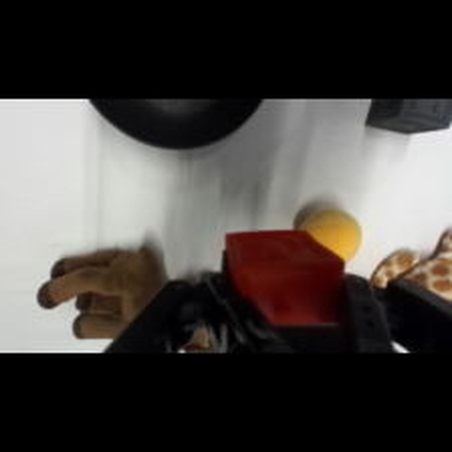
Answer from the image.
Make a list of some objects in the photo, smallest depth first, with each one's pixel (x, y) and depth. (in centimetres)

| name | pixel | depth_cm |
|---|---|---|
| black block | [402, 116] | 24.0 |
| yellow ball | [337, 231] | 26.1 |
| black bowl | [170, 124] | 26.4 |
| brown plush toy | [109, 289] | 26.9 |
| brown plush toy | [434, 273] | 29.9 |

